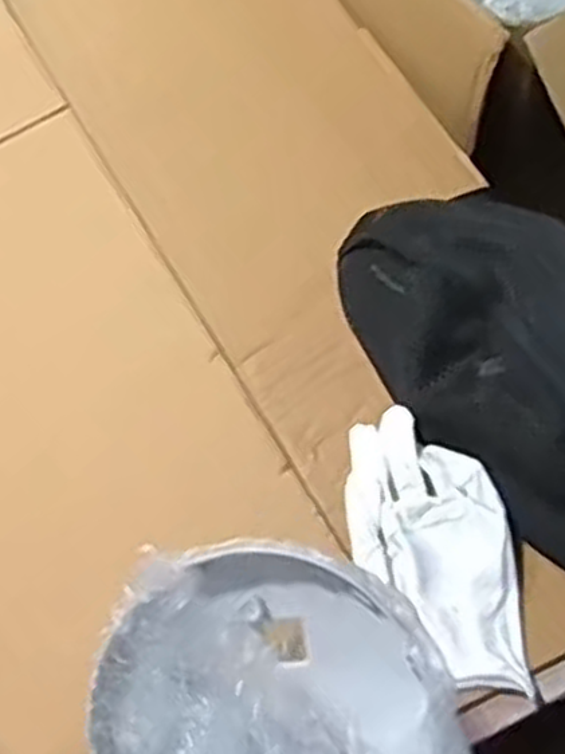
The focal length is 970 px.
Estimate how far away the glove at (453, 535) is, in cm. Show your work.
Edge pixels: (412, 415), (458, 687)
Real size ≈ 15.0 cm
Size in pixels = √((458 - 412)² + (687 - 415)²) = 276 px
Depth = focal length · real size / size in pixels = 970 · 15.0 / 276 = 52.7 cm
